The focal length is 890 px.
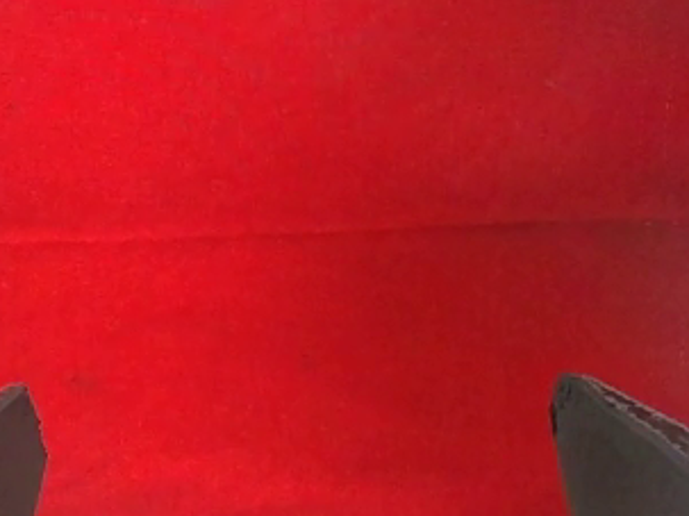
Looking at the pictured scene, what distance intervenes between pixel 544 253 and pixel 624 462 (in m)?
0.103

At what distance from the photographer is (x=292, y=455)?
0.255 meters

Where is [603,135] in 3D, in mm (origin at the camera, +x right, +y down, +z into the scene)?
(59, -28, 205)

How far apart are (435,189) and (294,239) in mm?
44

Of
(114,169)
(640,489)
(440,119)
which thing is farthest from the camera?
(114,169)

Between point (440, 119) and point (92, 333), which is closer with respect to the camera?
point (440, 119)

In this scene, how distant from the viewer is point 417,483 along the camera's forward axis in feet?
0.783

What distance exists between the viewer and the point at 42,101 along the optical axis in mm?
273

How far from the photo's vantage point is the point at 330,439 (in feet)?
0.817

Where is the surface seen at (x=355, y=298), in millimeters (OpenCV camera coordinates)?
(3, 12, 241)

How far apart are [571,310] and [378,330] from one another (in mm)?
52

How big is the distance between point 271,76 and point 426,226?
59mm

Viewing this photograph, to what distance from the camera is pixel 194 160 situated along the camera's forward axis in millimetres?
255

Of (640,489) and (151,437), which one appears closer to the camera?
(640,489)

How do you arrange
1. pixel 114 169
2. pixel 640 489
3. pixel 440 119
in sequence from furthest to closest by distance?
pixel 114 169 → pixel 440 119 → pixel 640 489

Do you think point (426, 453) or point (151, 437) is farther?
point (151, 437)

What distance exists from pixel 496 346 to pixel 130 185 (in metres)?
0.119

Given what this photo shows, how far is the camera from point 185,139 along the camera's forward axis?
10.03 inches

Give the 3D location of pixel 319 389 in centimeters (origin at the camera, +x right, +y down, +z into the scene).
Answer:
(-0.7, 3.8, 24.9)

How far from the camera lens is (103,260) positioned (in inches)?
10.86

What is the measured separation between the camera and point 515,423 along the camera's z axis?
0.226m

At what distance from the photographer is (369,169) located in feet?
0.763

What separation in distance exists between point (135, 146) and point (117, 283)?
0.044 m
